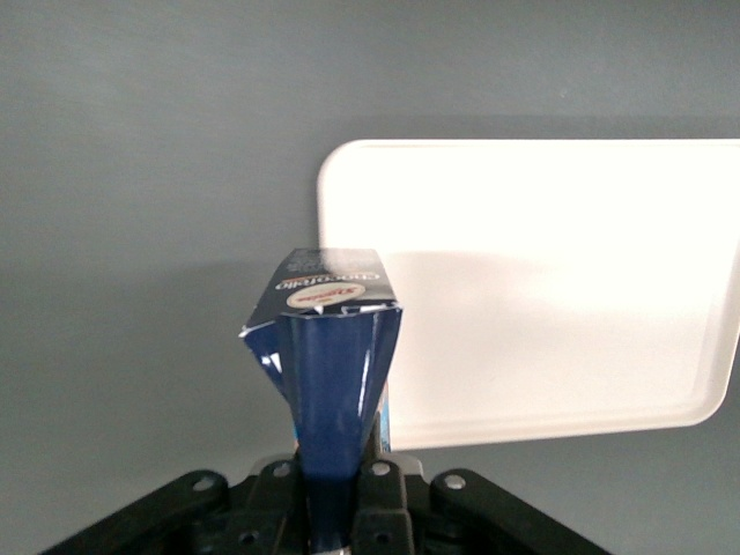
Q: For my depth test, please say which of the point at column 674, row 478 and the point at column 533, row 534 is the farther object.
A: The point at column 674, row 478 is the more distant one.
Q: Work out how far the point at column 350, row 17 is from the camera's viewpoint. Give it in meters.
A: The camera is 0.272 m from the point at column 350, row 17.
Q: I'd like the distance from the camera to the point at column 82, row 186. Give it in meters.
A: The depth is 0.277 m.
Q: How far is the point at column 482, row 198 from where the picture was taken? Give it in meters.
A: Estimated at 0.305 m.
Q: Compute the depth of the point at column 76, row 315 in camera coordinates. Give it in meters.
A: Close to 0.298 m.
